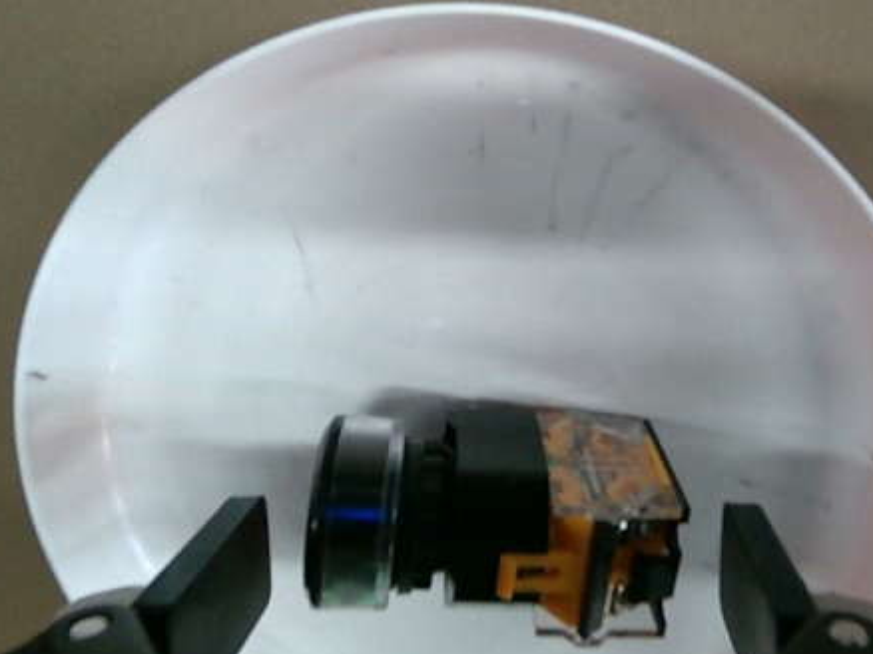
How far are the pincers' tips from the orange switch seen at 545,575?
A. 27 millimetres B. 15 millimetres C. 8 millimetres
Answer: A
